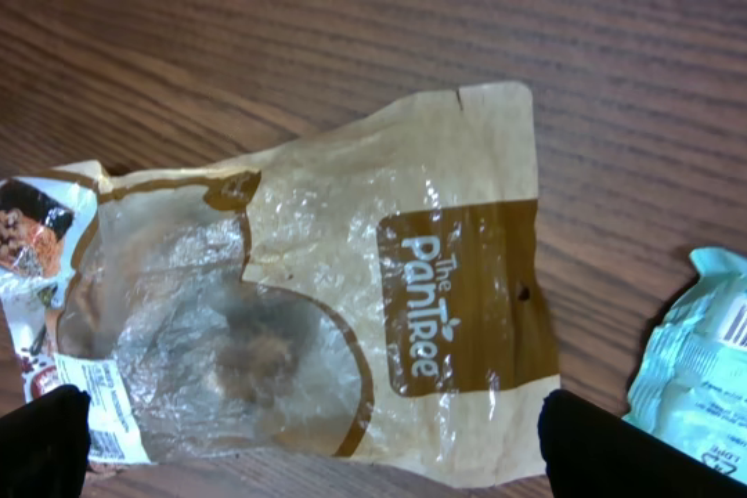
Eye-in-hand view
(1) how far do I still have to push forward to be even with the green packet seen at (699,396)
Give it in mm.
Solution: Around 45 mm forward.
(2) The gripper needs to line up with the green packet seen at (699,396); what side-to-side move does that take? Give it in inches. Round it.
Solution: Maybe 5 in right.
